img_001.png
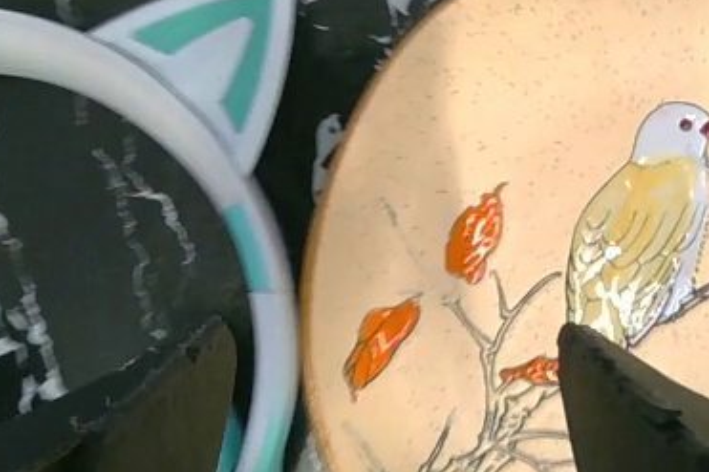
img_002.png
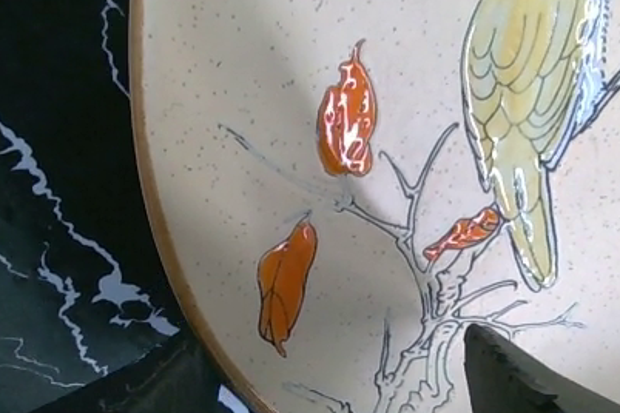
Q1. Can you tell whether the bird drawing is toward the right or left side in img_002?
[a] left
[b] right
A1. [b] right

